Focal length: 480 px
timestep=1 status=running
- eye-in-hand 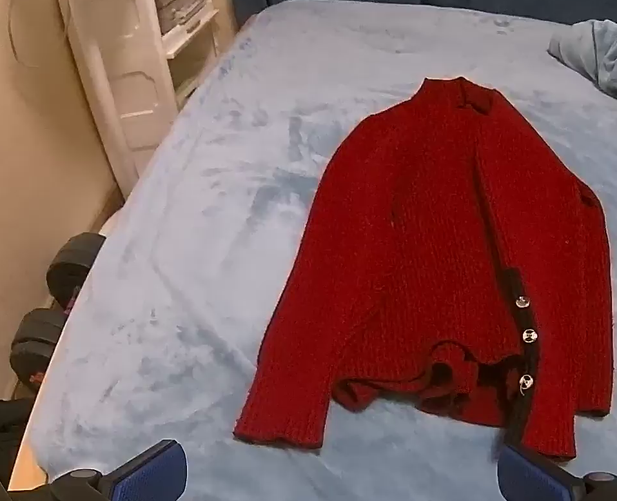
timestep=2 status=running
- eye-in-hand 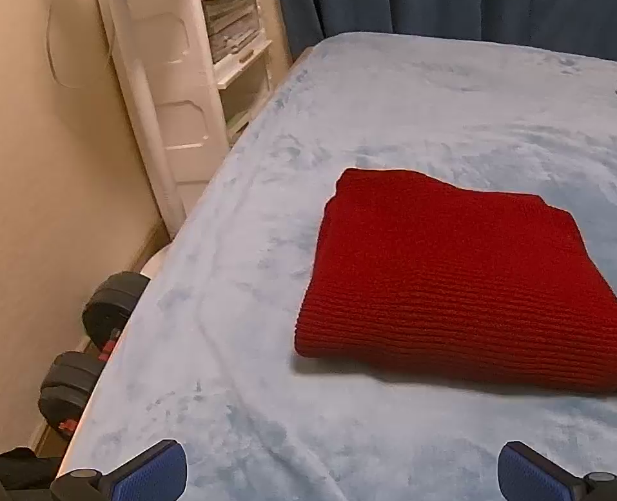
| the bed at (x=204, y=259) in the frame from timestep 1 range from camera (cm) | 53.4 |
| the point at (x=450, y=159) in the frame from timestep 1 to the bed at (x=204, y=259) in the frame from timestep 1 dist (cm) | 35.3 |
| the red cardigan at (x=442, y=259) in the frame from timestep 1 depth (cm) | 50.5 |
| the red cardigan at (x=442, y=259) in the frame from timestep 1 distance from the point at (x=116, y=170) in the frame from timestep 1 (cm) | 101.4 |
